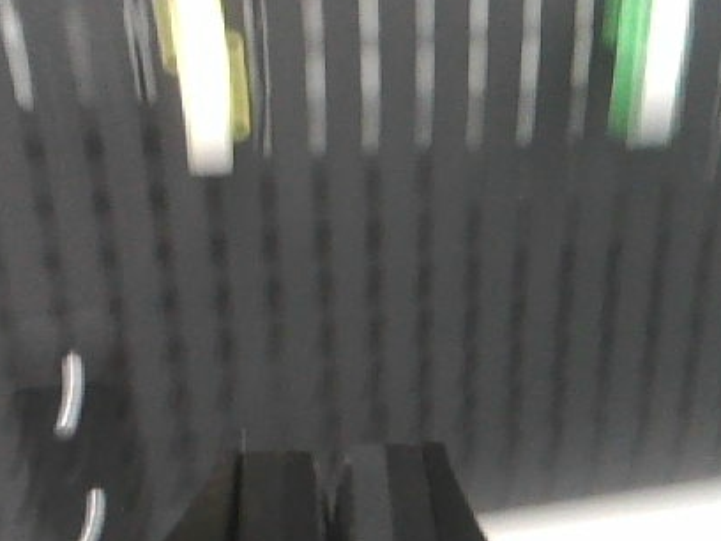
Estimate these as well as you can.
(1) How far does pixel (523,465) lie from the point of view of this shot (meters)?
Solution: about 0.305 meters
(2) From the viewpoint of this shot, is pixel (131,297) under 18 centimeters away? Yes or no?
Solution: no
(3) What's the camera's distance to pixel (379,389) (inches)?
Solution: about 11.2 inches
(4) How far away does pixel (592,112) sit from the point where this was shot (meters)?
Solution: about 0.273 meters
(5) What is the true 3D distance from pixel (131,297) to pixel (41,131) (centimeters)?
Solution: about 5.4 centimeters
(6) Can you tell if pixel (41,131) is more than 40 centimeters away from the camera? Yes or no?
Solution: no
